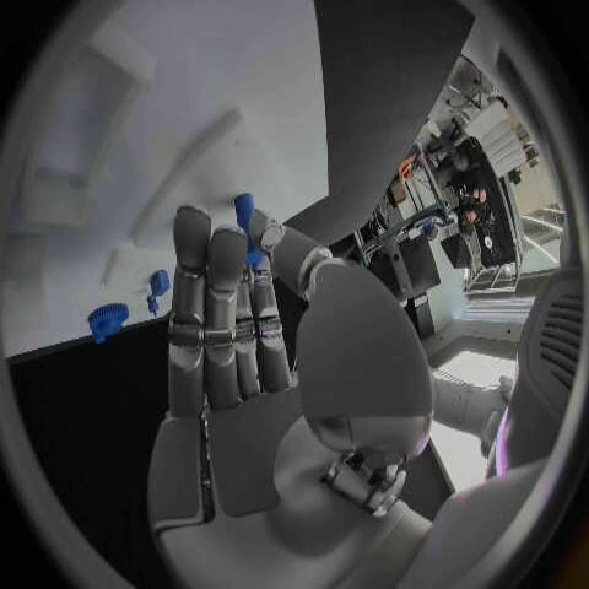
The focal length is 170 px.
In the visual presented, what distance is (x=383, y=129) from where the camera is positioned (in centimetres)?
12.6

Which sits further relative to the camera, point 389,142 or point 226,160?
point 389,142

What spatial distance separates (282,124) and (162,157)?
0.253ft

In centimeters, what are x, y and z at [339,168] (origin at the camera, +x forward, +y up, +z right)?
(17.3, 12.1, 6.0)

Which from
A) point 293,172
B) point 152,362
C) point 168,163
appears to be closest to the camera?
point 168,163

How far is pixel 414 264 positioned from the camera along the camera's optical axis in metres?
0.88

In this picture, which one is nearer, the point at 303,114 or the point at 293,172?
the point at 303,114

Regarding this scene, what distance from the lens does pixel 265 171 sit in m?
0.12

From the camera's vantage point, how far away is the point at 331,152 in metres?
0.14

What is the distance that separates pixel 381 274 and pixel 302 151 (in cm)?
114.8

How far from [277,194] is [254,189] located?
0.03 m

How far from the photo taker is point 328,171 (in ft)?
0.55

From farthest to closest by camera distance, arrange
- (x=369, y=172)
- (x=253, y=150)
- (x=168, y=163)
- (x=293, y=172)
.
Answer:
(x=369, y=172) → (x=293, y=172) → (x=253, y=150) → (x=168, y=163)

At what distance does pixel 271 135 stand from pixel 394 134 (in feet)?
0.51

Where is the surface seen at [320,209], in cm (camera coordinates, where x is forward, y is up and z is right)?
(26.2, 11.4, 5.3)

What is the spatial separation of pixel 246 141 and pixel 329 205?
20.4 centimetres

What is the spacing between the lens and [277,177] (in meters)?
0.14

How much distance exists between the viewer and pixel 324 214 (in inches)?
11.41

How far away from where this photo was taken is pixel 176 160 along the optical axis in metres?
0.07

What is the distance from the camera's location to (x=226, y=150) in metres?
0.09

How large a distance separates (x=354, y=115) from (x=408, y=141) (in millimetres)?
126

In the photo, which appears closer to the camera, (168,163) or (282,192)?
(168,163)

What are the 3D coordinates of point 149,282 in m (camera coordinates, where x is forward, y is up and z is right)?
(0.158, 0.010, -0.172)
